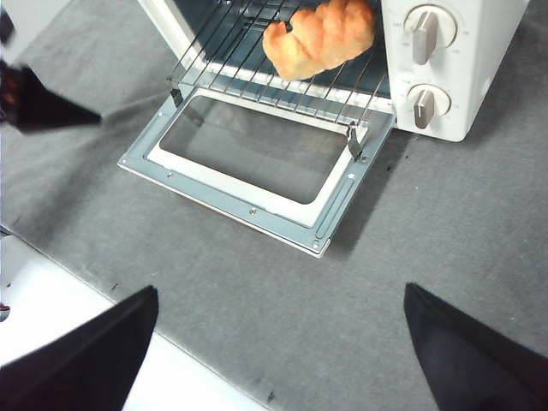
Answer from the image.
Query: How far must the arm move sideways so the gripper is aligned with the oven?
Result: Looks like 0.7 centimetres to the left.
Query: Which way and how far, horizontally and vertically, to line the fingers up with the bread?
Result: 4.2 centimetres to the right and 8.7 centimetres up should do it.
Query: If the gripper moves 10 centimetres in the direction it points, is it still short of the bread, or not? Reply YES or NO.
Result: YES.
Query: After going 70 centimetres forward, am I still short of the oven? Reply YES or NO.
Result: NO.
